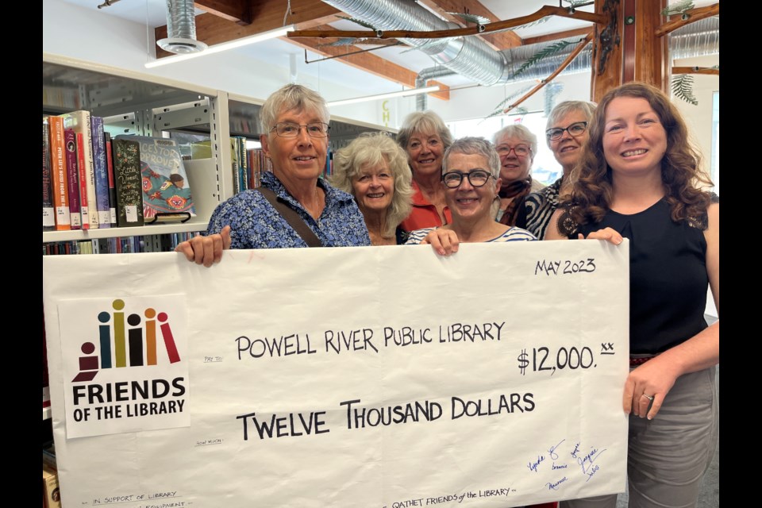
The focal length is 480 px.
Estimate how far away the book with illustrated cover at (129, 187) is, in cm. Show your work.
Endpoints: (124, 138), (130, 226)
Physical size ≈ 28.0 cm
Size in the image = sqrt((130 - 124)^2 + (226 - 138)^2) = 88 px
Depth = focal length * physical size / size in the image = 480 * 28.0 / 88 = 152.7 cm
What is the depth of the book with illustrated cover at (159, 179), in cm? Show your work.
Endpoints: (140, 135), (172, 221)
Physical size ≈ 32.2 cm
Size in the image = sqrt((172 - 140)^2 + (221 - 135)^2) = 92 px
Depth = focal length * physical size / size in the image = 480 * 32.2 / 92 = 168.0 cm
